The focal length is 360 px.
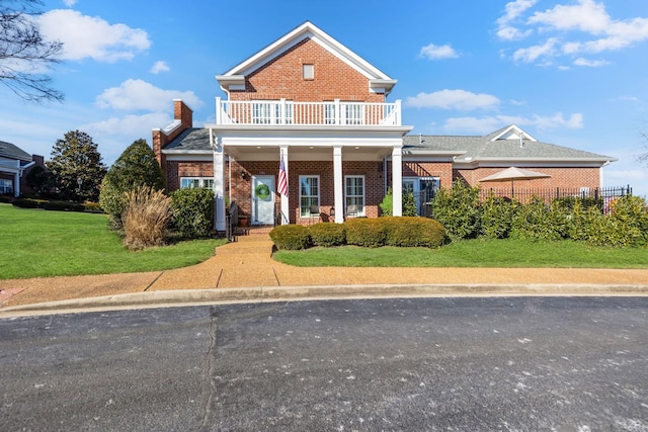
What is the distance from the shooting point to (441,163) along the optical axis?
18.3 metres

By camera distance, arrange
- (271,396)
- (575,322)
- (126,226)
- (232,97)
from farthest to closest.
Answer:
(232,97) → (126,226) → (575,322) → (271,396)

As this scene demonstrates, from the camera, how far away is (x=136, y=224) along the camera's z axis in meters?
11.2

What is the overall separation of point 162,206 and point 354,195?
8.97 metres

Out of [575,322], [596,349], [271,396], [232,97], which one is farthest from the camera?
[232,97]

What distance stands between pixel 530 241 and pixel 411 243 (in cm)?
445

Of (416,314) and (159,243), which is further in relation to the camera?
(159,243)

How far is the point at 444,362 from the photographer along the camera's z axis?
3.78 m

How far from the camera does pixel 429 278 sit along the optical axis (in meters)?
7.91

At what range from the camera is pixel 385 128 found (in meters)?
14.1

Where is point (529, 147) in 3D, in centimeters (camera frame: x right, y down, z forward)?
(1201, -403, 2125)

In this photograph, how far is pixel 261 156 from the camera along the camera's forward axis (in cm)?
1677

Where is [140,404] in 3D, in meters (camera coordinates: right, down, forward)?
(-1.50, 1.53, 2.96)

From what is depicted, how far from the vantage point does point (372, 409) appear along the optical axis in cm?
287

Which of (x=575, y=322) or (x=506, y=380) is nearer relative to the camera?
(x=506, y=380)

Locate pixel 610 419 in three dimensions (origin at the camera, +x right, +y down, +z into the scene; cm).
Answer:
(218, 155, 276)

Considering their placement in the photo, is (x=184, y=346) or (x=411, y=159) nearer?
(x=184, y=346)

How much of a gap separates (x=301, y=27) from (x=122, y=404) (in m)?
17.7

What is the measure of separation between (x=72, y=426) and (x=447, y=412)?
2.81 m

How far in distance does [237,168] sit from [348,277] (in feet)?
35.0

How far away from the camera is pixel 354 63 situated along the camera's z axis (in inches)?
701

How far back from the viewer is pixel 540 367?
3668 mm

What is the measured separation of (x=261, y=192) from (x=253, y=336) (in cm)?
1283
